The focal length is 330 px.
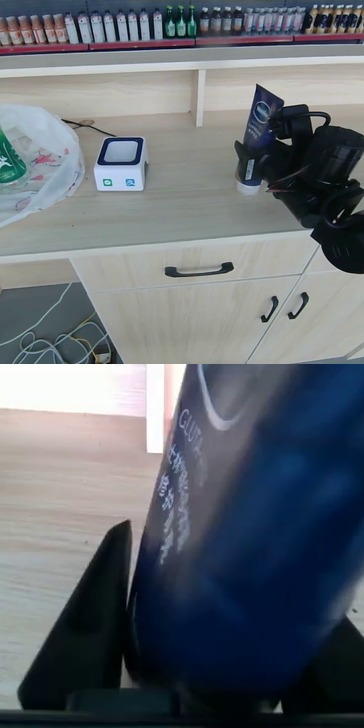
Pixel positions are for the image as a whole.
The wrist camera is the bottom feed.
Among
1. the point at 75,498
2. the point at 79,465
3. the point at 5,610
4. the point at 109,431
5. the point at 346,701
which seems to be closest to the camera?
the point at 346,701

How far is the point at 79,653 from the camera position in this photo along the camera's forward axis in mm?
71

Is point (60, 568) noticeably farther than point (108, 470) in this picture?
No

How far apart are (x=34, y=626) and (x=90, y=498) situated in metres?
0.138

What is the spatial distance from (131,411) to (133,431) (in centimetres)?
5.2

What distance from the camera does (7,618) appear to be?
20.4 cm

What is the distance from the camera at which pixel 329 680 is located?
71 mm

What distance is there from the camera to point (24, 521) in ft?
0.900

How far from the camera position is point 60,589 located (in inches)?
8.76

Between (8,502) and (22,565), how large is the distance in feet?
0.294

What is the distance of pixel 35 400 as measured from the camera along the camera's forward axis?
0.452 m

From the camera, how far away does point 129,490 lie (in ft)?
1.025

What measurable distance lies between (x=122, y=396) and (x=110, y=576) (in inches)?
15.96

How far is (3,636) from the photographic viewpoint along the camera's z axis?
19.5 cm

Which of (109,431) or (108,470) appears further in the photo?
(109,431)

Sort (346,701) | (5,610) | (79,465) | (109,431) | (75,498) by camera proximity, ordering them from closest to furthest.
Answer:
(346,701) → (5,610) → (75,498) → (79,465) → (109,431)

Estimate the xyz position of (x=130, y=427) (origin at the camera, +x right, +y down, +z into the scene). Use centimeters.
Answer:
(-6.7, -15.2, 42.2)

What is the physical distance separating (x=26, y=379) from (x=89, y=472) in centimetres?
21.4

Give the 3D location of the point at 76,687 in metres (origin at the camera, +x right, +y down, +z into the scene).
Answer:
(-0.021, 0.028, 0.065)

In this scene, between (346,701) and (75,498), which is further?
(75,498)

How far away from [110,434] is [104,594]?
36.0 centimetres

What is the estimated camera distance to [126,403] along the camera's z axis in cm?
44.1

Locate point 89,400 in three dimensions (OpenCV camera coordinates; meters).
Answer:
(-0.126, -0.196, 0.444)
